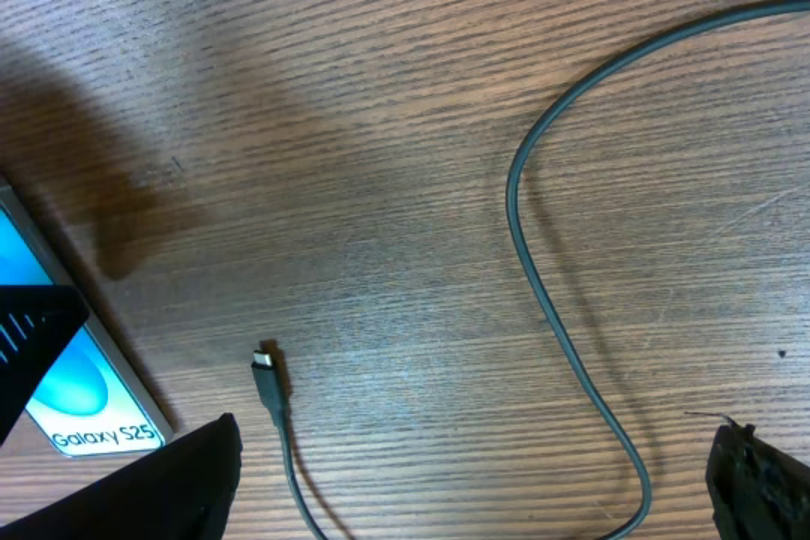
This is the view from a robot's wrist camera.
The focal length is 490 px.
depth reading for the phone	0.231 meters
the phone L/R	Left
